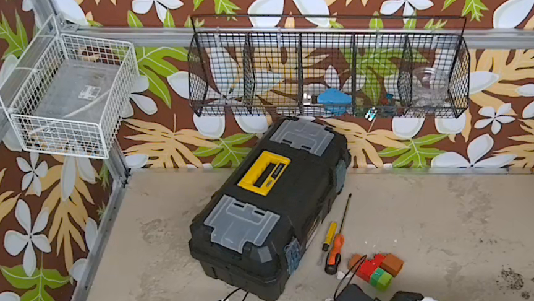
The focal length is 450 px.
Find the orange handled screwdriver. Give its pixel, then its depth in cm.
(336, 248), 106.0 cm
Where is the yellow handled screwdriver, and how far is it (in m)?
(332, 230), 1.092 m
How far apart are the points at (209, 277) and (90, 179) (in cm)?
40.5
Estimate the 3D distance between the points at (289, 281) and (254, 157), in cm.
28.9
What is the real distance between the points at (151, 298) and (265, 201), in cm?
33.7
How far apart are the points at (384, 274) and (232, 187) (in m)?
0.381
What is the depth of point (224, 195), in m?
0.937
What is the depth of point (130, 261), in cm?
105.8
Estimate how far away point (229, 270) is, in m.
0.906
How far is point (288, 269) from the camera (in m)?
0.933
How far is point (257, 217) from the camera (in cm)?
89.8
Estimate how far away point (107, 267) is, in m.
1.045
